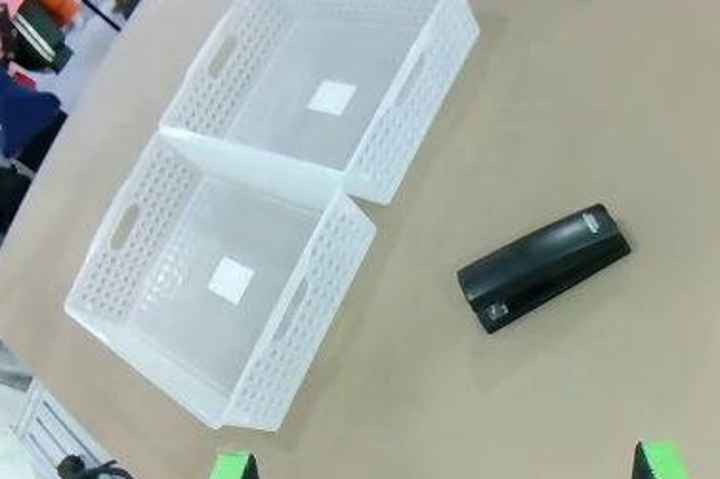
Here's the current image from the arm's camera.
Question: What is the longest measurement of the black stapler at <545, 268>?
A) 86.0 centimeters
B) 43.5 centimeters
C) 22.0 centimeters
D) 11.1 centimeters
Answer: D

